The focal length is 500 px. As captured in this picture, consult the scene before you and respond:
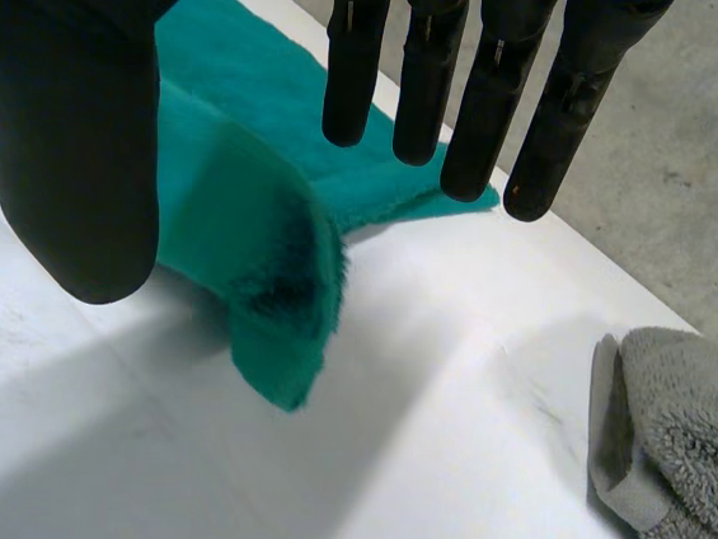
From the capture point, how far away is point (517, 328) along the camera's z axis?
306 millimetres

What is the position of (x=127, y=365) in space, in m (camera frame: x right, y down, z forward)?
(-0.070, 0.029, 0.150)

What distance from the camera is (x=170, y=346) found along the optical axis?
0.534ft

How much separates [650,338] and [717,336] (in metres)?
0.313

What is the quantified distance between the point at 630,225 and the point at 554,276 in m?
0.211

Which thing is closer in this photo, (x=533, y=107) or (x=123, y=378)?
(x=123, y=378)

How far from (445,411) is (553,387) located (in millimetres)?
96

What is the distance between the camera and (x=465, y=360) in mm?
250

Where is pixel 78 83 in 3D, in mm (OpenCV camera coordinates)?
(-37, -24, 63)

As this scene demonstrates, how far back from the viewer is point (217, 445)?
147 mm

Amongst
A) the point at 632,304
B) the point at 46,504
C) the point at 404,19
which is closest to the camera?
the point at 46,504

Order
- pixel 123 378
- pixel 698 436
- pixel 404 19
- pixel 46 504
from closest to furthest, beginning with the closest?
pixel 46 504
pixel 123 378
pixel 698 436
pixel 404 19

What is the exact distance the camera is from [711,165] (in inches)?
20.27

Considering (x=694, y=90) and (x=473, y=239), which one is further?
(x=694, y=90)

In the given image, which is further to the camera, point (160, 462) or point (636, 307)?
point (636, 307)

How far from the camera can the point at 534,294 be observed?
0.364 m

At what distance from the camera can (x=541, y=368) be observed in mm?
286

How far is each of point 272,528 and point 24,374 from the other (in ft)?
0.259

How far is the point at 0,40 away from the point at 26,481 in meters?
0.100

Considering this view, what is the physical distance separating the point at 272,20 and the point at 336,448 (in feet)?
1.634

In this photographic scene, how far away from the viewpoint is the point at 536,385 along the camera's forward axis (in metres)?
0.268

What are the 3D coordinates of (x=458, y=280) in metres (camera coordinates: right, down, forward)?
(0.061, 0.007, 0.310)

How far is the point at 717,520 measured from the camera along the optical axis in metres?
0.188
